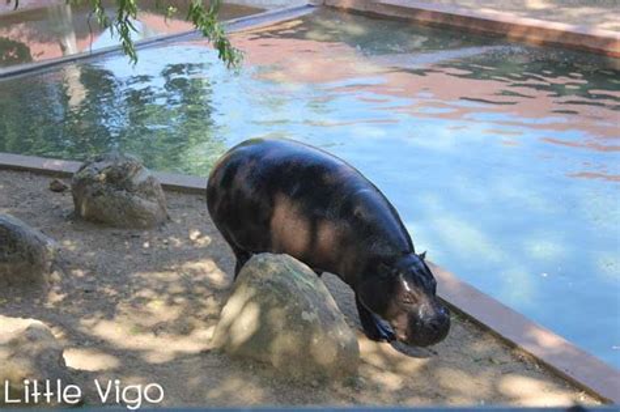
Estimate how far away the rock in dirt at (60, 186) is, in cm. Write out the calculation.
Opposite edges: (48, 187), (68, 187)
Actual size ~ 14.5 cm
Size in pixels = 68 - 48 = 20 px
Focal length ~ 890 px
Distance from the camera = focal length * actual size / size in pixels = 890 * 14.5 / 20 = 645.2 cm
